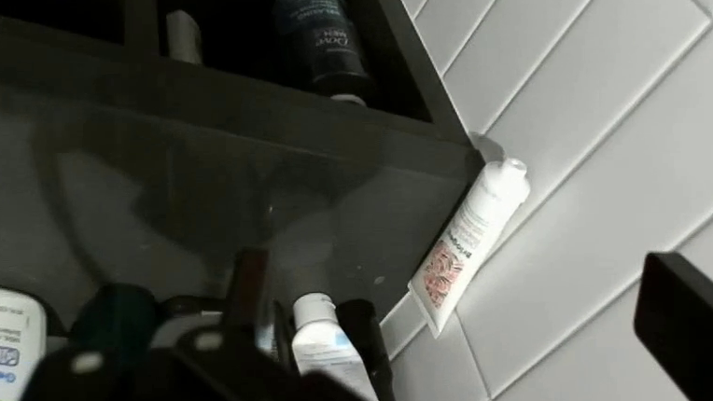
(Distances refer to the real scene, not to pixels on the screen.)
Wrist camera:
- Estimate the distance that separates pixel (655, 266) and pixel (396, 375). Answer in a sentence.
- A string stretched from pixel (655, 266) to pixel (396, 375) would measure 35.4 cm.
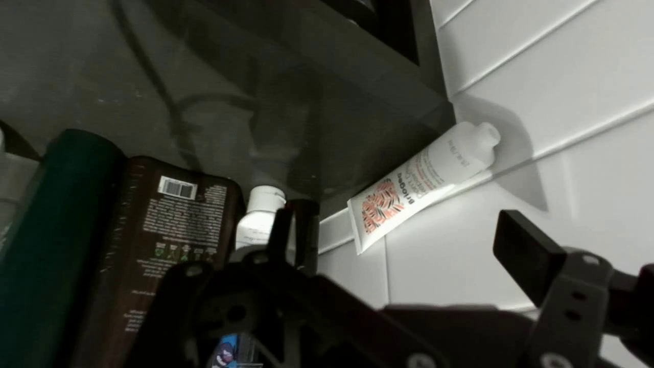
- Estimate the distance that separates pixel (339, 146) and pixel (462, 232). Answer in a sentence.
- A string stretched from pixel (339, 146) to pixel (462, 232) would measure 9.1 cm.
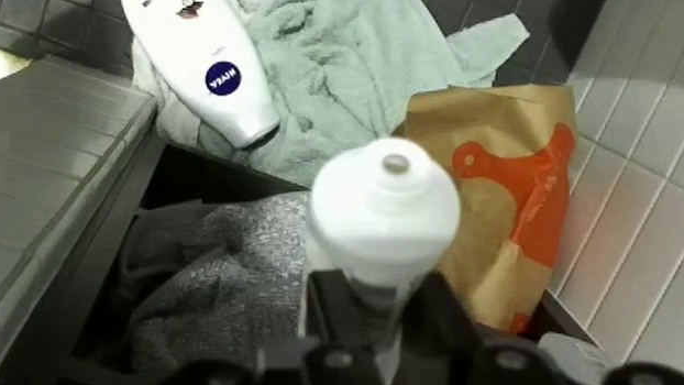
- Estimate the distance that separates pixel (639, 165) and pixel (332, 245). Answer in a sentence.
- A string stretched from pixel (639, 165) to pixel (332, 245) would measure 70.6 cm.
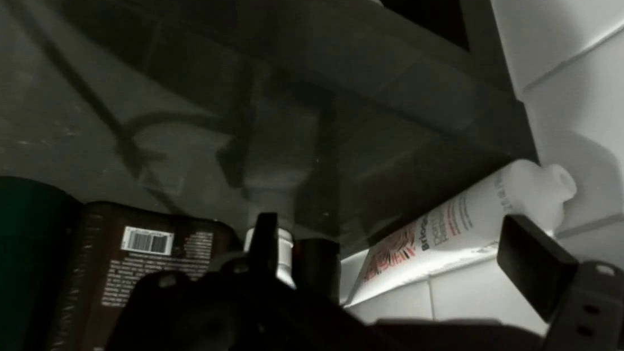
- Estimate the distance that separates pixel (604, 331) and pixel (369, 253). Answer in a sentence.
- A string stretched from pixel (604, 331) to pixel (369, 253) would measure 17.8 cm.
